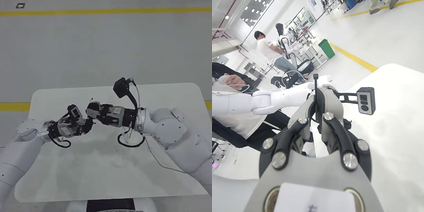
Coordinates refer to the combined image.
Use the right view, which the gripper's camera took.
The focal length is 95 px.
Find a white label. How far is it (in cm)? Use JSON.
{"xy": [316, 197], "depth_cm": 4.7}
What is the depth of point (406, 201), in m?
0.237
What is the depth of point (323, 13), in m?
6.239
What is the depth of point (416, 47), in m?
1.257
